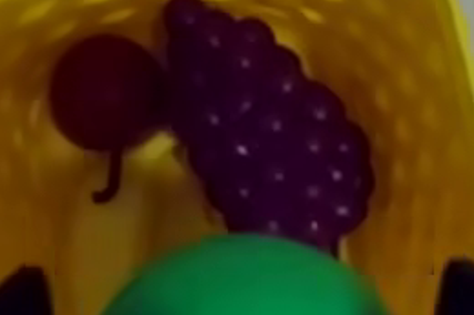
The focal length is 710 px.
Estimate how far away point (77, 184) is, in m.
0.317
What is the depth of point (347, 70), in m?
0.305
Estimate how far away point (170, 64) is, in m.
0.306
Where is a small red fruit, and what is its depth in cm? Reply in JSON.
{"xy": [101, 93], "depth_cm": 30.4}
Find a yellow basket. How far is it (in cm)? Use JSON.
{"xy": [458, 115], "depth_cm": 22.8}
